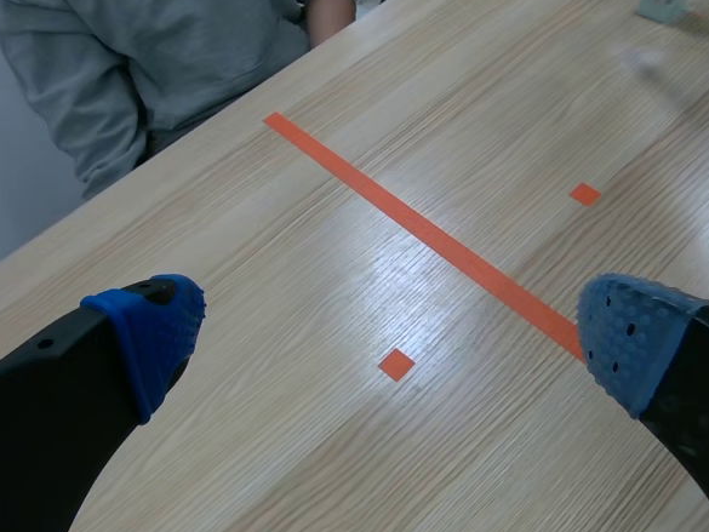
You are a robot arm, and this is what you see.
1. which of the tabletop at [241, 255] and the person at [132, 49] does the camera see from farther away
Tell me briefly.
The farther one is the person.
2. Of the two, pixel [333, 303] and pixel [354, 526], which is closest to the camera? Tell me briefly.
pixel [354, 526]
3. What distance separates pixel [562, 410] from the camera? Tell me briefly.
Maybe 31 centimeters.
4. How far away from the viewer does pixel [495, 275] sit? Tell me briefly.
I'd say 38 centimeters.
